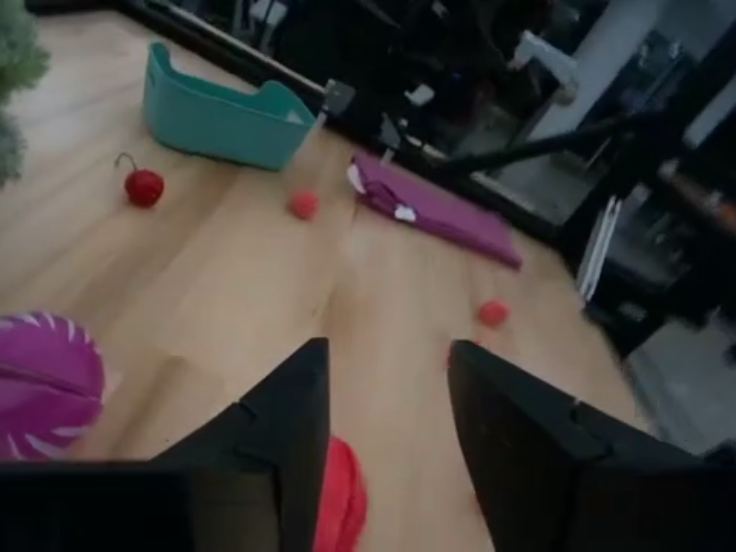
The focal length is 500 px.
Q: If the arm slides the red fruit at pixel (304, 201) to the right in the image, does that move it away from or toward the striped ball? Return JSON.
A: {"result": "away from"}
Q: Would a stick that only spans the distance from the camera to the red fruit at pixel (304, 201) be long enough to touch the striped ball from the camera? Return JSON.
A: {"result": "yes"}
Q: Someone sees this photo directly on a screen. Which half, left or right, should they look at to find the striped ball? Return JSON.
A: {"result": "left"}
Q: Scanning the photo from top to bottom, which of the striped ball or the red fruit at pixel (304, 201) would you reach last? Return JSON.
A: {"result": "the striped ball"}
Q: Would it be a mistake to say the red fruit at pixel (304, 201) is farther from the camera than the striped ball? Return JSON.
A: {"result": "no"}
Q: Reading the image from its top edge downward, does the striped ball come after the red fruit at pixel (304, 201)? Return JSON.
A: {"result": "yes"}
